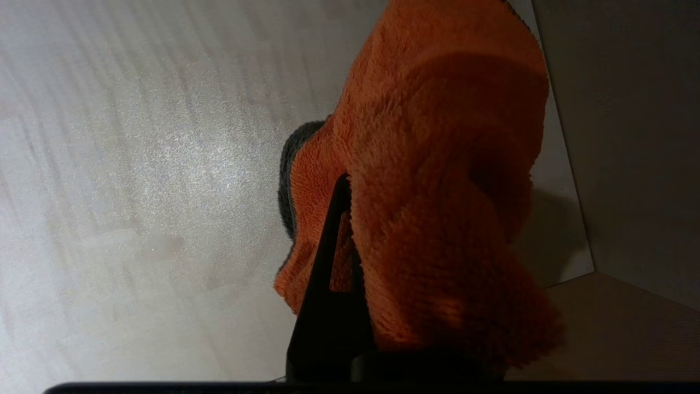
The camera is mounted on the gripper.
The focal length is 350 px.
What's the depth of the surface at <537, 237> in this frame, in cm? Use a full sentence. The distance between the lens and the surface at <537, 237> is 24.0 centimeters.
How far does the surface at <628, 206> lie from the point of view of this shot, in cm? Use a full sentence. Looking through the camera, the surface at <628, 206> is about 19.4 centimeters away.
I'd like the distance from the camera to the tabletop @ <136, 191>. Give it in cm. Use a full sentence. The depth of the tabletop @ <136, 191> is 22.1 centimeters.
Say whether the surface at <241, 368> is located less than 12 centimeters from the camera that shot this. No.
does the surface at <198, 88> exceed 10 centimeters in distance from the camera Yes.
